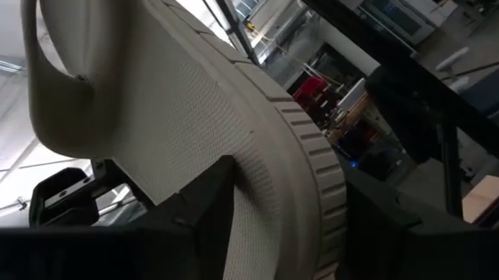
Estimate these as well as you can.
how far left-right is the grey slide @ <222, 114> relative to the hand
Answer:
left 2 cm
